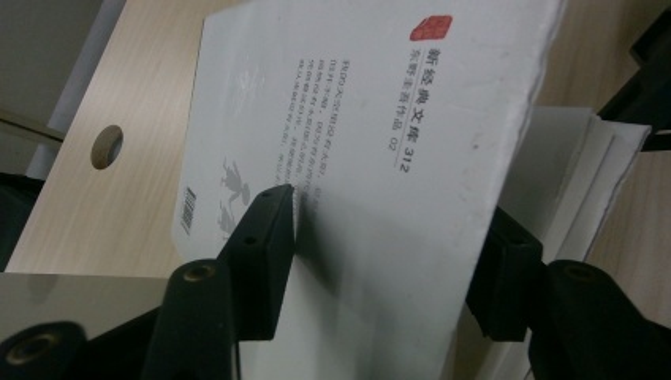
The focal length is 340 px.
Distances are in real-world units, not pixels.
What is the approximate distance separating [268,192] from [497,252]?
0.200 feet

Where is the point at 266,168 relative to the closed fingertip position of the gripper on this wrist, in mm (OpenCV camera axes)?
(-37, -16, 25)

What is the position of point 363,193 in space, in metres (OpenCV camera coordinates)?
(0.007, 0.001, 0.085)

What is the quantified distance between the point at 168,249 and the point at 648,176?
0.32m

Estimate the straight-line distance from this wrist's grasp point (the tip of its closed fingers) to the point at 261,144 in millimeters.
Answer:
58

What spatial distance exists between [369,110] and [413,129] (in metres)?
0.01

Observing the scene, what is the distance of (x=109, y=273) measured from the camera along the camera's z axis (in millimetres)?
305

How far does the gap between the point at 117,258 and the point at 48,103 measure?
1.65 meters

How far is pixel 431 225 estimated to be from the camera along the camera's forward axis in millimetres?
70

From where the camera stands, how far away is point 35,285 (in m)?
0.17

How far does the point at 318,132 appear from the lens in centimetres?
10.0

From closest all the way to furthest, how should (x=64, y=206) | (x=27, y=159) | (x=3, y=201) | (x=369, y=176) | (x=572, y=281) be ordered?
(x=572, y=281) < (x=369, y=176) < (x=64, y=206) < (x=3, y=201) < (x=27, y=159)

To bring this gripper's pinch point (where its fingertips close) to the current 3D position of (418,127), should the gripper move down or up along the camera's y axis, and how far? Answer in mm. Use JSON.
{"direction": "up", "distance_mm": 21}

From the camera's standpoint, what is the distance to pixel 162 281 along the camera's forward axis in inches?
9.80

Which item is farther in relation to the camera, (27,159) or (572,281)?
(27,159)

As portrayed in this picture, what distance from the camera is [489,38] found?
2.42 inches

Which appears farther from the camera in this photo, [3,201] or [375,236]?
[3,201]

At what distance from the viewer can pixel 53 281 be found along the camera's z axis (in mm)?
183

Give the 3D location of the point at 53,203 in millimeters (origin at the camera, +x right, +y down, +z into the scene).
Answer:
(-309, 14, 372)

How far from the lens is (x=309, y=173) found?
0.10m

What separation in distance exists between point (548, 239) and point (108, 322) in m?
0.21

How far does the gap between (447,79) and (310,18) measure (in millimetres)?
59

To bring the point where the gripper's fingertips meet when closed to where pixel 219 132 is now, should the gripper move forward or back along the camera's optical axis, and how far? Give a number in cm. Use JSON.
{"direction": "forward", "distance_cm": 7.6}

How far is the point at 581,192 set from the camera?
11.2 centimetres

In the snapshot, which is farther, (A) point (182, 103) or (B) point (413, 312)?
(A) point (182, 103)

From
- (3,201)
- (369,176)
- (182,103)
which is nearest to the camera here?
(369,176)

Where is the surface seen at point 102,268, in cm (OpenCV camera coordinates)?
(-21.3, 7.1, 31.1)
